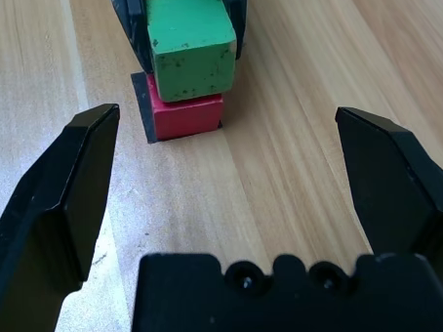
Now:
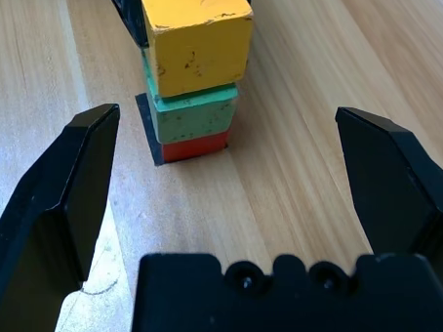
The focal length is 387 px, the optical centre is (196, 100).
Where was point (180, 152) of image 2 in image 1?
[173, 132]
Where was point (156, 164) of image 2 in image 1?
[149, 142]
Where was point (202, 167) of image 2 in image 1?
[195, 146]
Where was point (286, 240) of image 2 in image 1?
[277, 219]
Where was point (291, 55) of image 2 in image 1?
[289, 38]
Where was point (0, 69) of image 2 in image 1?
out of view
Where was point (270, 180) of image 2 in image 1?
[263, 160]
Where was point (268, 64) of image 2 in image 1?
[266, 47]
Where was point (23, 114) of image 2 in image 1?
[20, 90]
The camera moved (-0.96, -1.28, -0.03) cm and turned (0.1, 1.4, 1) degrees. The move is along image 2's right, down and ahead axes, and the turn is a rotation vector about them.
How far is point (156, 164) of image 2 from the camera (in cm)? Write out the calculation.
Same point in image 1: (149, 142)
Lens distortion: small
Without the rotation = (149, 142) rotated by (-0.1, -1.4, -1) degrees = (140, 144)
Disparity in y = 144 - 164 = -20 px
Pixels from centre = 144 - 100 = 44 px
Depth = (focal length · move down - pixels from centre · move ahead) / disparity = (387 · (-1.28) - 44 · (-0.03)) / (-20) = (-495.36 - (-1.32)) / (-20) = -494.04 / (-20) = 24.7 cm
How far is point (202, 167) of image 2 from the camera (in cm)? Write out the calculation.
Same point in image 1: (195, 146)
Lens distortion: small
Without the rotation = (195, 146) rotated by (-0.1, -1.4, -1) degrees = (186, 147)
Disparity in y = 147 - 167 = -20 px
Pixels from centre = 147 - 100 = 47 px
Depth = (focal length · move down - pixels from centre · move ahead) / disparity = (387 · (-1.28) - 47 · (-0.03)) / (-20) = (-495.36 - (-1.41)) / (-20) = -493.95 / (-20) = 24.7 cm
